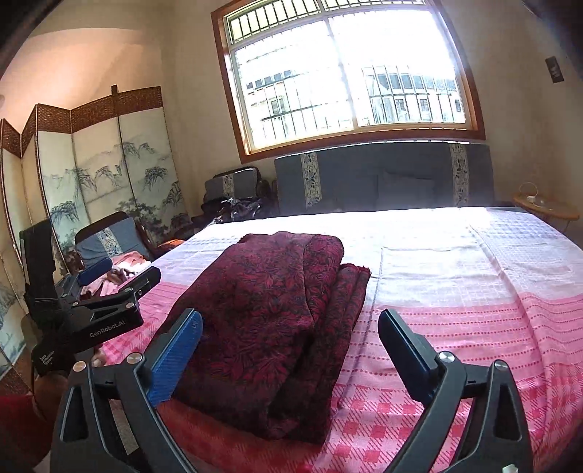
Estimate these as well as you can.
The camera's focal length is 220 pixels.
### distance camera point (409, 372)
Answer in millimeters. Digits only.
69

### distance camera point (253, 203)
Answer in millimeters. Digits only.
1334

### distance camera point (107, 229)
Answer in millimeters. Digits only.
1213

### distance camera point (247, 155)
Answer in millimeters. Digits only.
1788

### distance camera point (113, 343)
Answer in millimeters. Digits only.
290

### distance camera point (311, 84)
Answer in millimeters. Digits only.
1521

